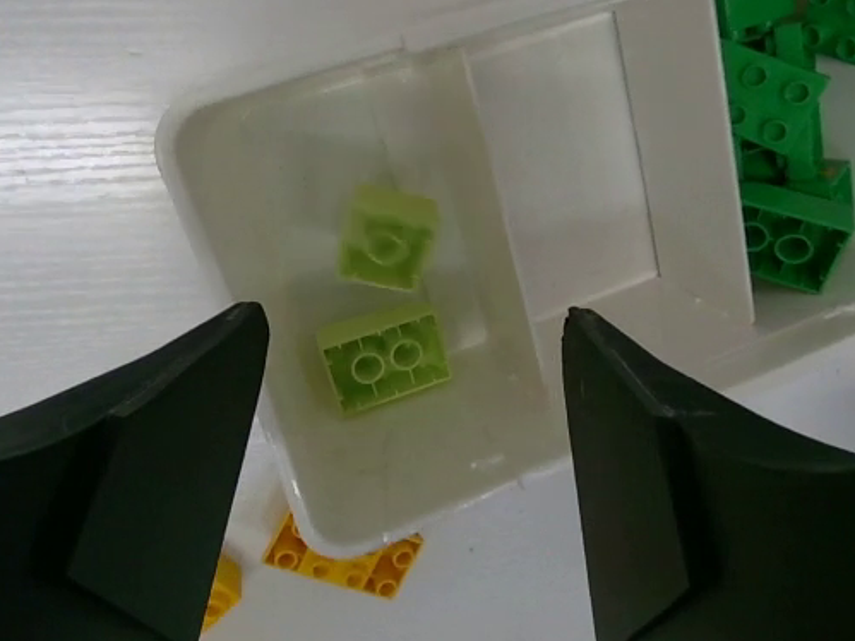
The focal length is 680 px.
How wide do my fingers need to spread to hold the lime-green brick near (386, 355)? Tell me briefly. Best guess: 47 mm.
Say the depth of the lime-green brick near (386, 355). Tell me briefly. Approximately 267 mm.
